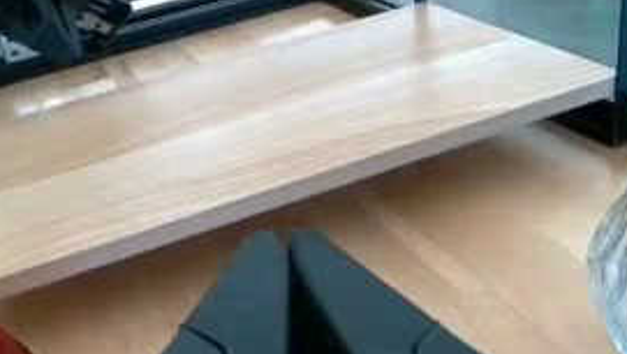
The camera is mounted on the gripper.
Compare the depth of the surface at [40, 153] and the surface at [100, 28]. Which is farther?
the surface at [100, 28]
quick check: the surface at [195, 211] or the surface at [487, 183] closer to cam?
the surface at [195, 211]
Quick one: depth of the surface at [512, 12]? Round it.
about 3.34 meters
